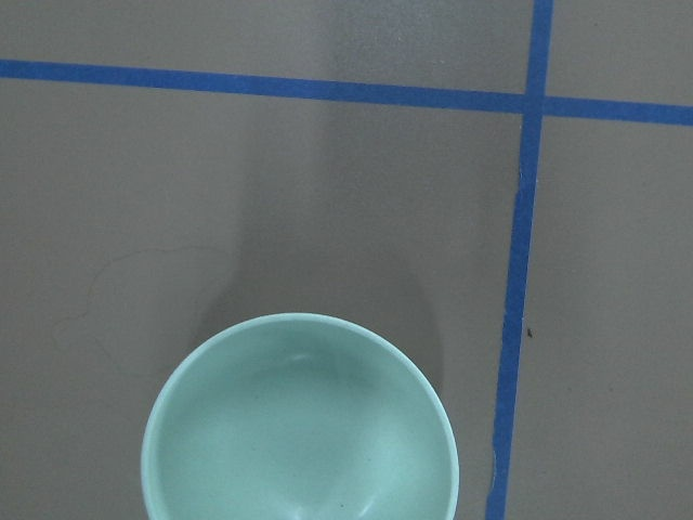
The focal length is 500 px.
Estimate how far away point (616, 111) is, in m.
0.258
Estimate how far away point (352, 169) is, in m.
0.265
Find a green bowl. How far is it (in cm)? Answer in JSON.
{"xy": [297, 417], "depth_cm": 26.1}
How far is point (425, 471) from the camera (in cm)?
22.8
